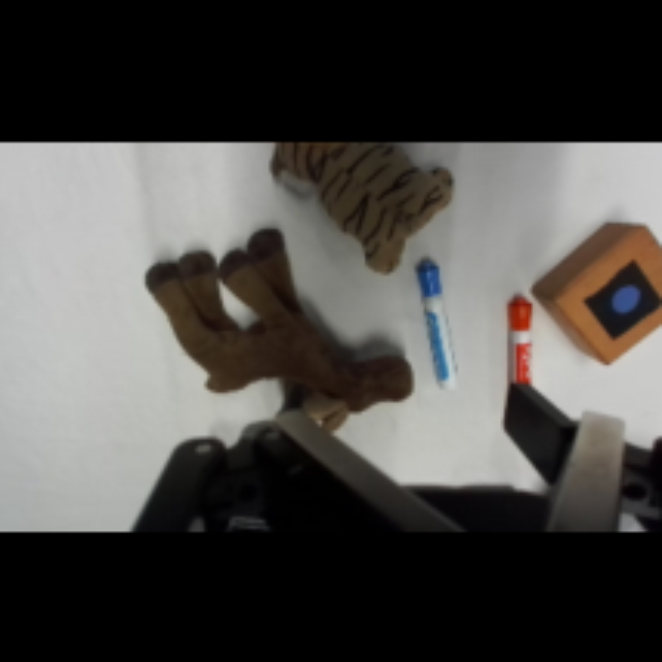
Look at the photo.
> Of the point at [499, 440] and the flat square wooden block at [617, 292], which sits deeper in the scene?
point at [499, 440]
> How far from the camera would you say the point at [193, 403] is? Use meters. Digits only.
0.376
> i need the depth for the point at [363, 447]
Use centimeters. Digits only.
39.1
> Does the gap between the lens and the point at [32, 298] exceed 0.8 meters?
No.
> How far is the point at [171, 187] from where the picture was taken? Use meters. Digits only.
0.316
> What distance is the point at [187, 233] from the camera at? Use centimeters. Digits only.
32.7
